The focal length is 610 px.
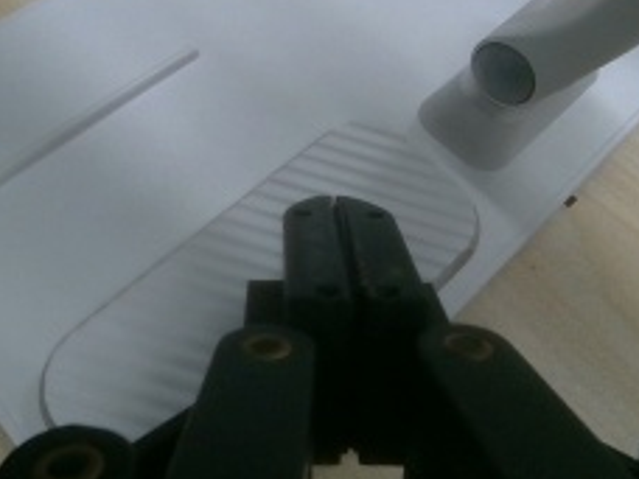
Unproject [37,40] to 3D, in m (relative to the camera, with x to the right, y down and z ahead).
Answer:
(-0.073, -0.052, 0.151)

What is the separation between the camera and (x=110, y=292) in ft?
0.380

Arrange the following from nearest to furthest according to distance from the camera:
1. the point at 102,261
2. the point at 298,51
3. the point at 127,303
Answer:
the point at 127,303 → the point at 102,261 → the point at 298,51

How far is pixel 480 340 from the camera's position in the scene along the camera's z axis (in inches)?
2.91

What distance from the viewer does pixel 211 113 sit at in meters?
0.138

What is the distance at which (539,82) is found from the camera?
4.46 inches

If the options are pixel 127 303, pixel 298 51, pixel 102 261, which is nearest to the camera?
pixel 127 303

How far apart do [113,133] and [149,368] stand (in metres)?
0.063

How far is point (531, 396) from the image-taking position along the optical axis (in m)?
0.065

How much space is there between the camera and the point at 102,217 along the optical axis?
0.122 metres

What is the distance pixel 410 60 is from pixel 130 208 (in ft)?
0.271

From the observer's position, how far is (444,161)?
0.145 metres

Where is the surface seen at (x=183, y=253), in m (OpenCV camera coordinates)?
(-0.025, 0.003, 0.110)

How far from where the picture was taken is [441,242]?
123mm

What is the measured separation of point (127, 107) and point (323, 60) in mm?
50

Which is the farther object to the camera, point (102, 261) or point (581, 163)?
point (581, 163)

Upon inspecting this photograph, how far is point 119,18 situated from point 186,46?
21mm

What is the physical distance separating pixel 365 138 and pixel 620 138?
0.243 ft

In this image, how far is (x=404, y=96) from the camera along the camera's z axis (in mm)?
151

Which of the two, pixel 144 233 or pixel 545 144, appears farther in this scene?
pixel 545 144

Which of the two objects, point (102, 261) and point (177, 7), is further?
point (177, 7)

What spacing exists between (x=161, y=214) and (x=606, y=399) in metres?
0.104

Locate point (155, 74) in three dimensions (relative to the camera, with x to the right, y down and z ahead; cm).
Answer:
(-4.1, -4.1, 14.8)
